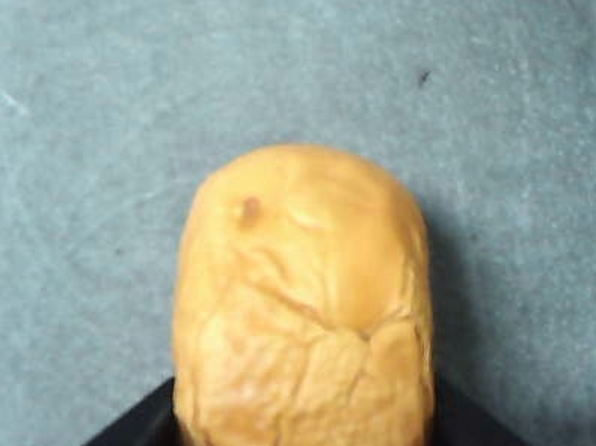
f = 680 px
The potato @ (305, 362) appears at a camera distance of 10.1 cm.
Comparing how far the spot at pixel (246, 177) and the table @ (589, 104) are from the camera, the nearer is the spot at pixel (246, 177).
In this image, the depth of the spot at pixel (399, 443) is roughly 10.1 cm.
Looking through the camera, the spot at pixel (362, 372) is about 10.1 cm away.
